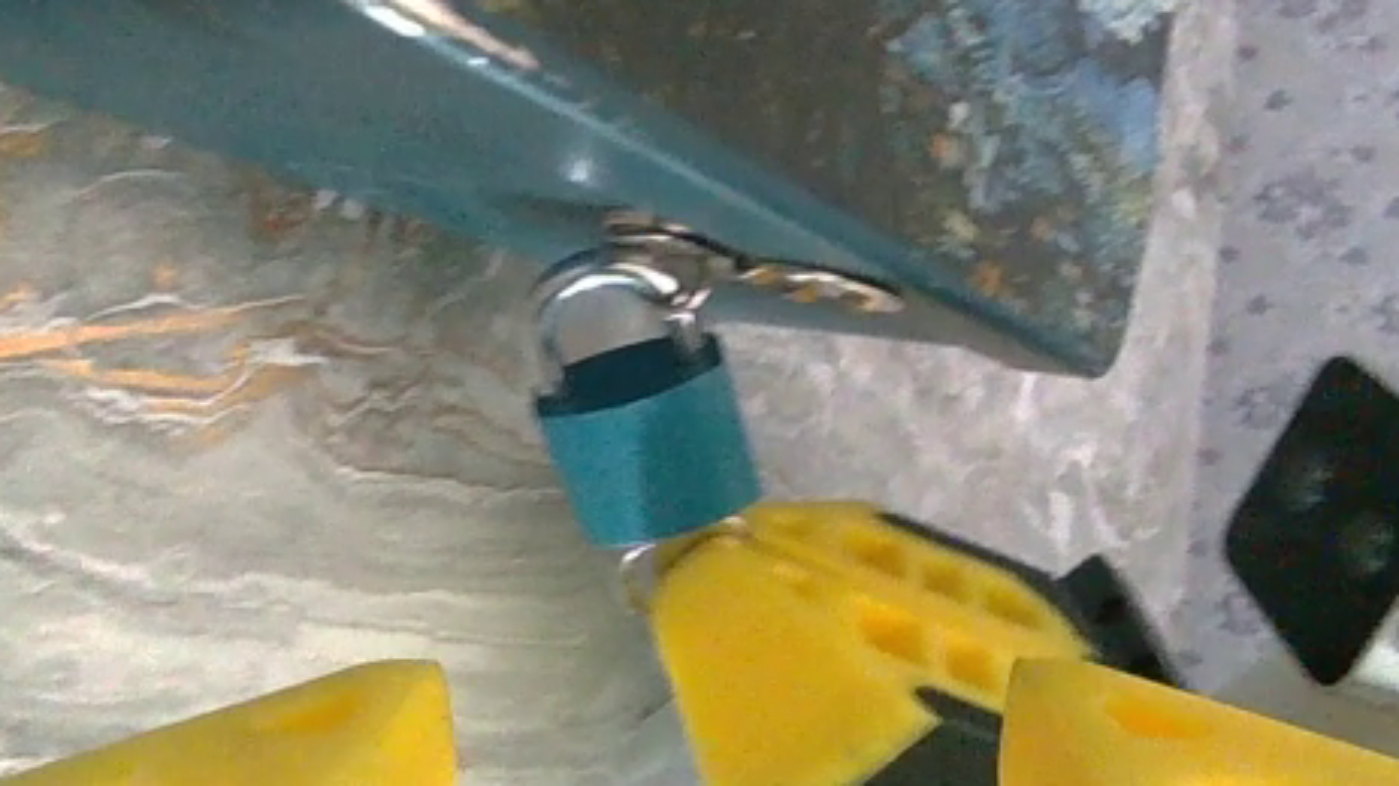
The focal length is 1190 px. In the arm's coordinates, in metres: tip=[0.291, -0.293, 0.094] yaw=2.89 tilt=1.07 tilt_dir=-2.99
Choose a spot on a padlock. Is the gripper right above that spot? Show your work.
Padlock: pixel (645, 430)
Spot straight below the gripper: (118, 548)
Error right in the picture ≈ 0.034 m
Error up in the picture ≈ 0.012 m
Picture right, in the arm's axes = (cos(yaw), sin(yaw)) = (cos(2.89), sin(2.89)) = (-0.969, 0.249)
Picture up, in the arm's axes = (-sin(yaw), cos(yaw)) = (-0.249, -0.969)
Move = error right × picture right + error up × picture up = 0.034 × (-0.969, 0.249) + 0.012 × (-0.249, -0.969) = (-0.036, -0.003) m
New position = tip + move = (0.291, -0.293) + (-0.036, -0.003) = (0.255, -0.296) m
Length of the move = √((-0.036)² + (-0.003)²) = 0.036 m
Lined up (within 0.02 m)? 0.036 ≥ 0.02, so no
